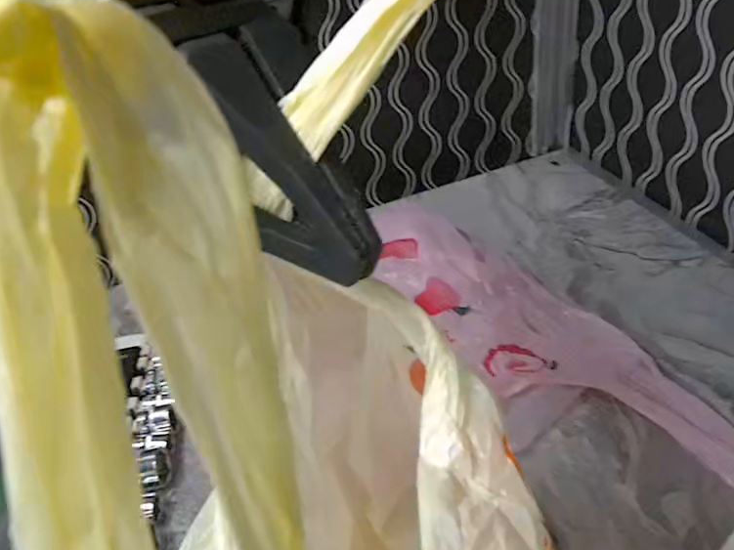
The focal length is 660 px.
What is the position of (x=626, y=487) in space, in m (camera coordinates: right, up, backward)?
(0.183, -0.142, -0.483)

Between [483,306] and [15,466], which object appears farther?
[483,306]

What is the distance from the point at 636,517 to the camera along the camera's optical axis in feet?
1.525

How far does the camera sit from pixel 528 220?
2.514 ft

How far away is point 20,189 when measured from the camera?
2.87 inches

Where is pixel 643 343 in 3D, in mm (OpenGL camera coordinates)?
(241, -56, -594)

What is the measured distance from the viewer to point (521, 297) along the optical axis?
0.625 metres

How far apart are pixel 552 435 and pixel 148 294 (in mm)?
486

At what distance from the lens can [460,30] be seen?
826mm

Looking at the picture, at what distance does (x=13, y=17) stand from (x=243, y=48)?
14.4 cm

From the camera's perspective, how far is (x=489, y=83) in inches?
34.63

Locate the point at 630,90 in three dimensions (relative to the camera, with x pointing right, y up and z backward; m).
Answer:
(0.308, 0.203, -0.790)

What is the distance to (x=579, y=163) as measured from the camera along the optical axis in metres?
0.865

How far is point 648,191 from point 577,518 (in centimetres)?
46.5

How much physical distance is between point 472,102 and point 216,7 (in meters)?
0.711

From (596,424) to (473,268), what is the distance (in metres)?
0.179

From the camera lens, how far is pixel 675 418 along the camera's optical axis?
52.1cm

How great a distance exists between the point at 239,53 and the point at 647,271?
57.5cm

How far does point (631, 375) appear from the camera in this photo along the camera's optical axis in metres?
0.559
